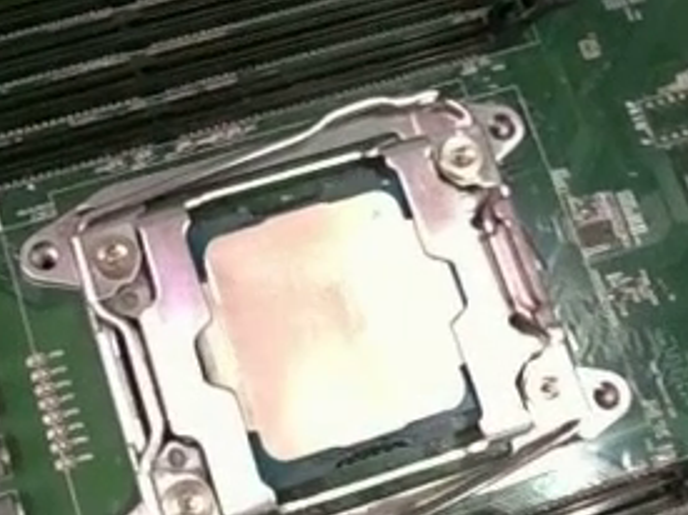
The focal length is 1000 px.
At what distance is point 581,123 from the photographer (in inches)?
8.27

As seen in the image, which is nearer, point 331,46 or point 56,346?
point 56,346

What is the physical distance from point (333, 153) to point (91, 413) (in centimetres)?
6.7

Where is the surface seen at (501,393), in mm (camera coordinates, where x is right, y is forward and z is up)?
(28, 188, -25)

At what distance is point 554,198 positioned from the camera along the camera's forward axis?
0.205m

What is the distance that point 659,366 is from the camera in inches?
7.94

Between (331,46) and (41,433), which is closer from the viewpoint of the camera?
(41,433)

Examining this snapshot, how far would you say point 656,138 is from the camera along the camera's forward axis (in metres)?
0.213

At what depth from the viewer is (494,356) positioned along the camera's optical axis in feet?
0.620

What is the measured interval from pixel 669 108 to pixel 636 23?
2.0 centimetres

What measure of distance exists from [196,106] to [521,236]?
0.067 meters

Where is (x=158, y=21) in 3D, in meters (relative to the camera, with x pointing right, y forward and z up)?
(-0.037, 0.193, 0.047)

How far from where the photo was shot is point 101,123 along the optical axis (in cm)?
18.7

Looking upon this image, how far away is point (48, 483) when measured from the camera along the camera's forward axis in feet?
0.570

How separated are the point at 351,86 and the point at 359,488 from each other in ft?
0.256

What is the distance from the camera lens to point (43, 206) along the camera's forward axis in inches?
7.26

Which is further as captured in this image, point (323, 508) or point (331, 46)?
point (331, 46)

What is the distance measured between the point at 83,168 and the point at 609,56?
0.365 ft

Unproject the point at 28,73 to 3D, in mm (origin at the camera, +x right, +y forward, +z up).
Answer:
(-62, 188, 36)

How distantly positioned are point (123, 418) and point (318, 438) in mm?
35

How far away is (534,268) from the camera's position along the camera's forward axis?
0.642ft
